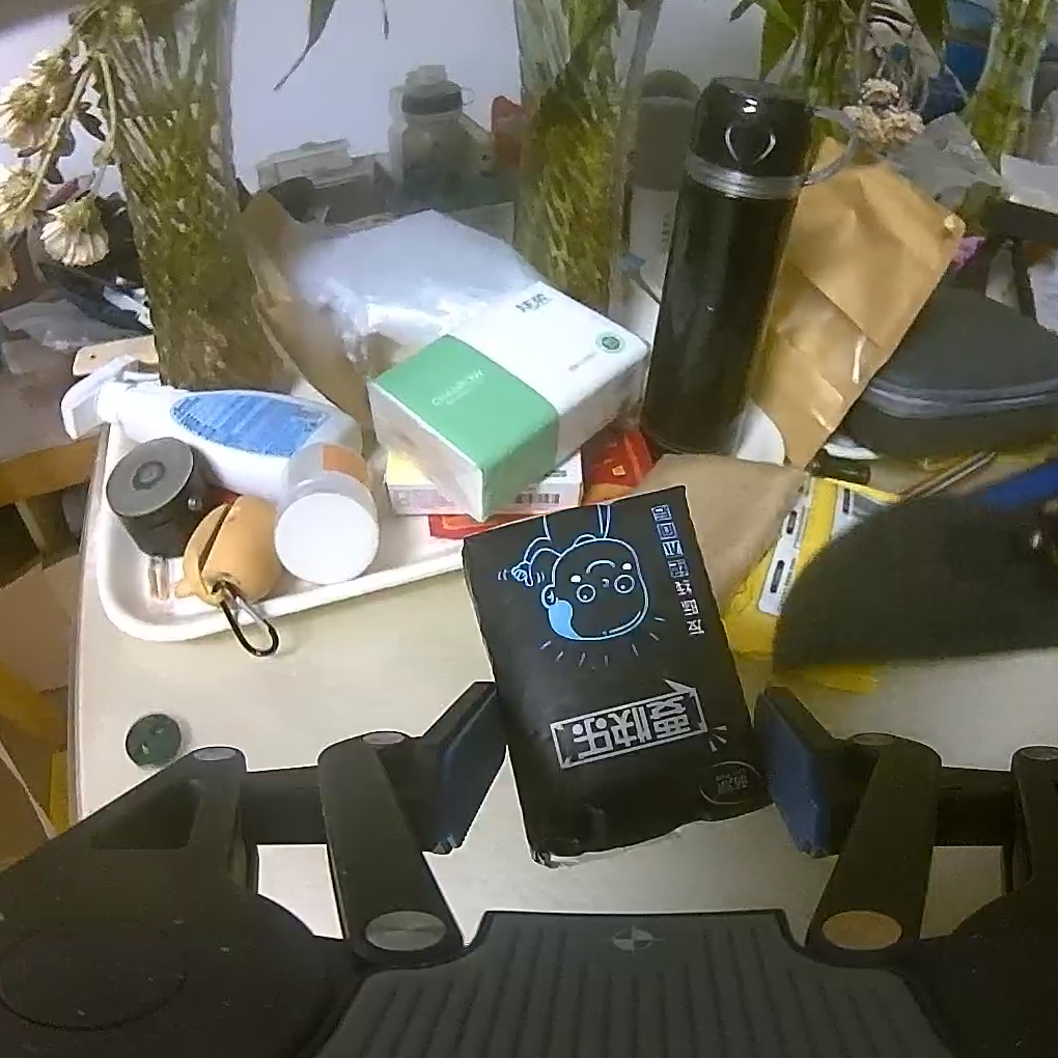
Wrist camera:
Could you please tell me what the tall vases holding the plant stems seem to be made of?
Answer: Clear glass
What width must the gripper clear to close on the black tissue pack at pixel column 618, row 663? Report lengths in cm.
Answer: ~4.5 centimetres
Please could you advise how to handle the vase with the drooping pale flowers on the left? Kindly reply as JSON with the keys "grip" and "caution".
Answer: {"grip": "Hold it firmly but gently around the body and keep it upright", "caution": "It may break or spill if tipped, and the dry petals may fall off"}
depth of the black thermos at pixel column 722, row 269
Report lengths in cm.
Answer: ~39.0 centimetres
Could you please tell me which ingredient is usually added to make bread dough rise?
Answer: Yeast
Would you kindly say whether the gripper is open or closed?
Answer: Open
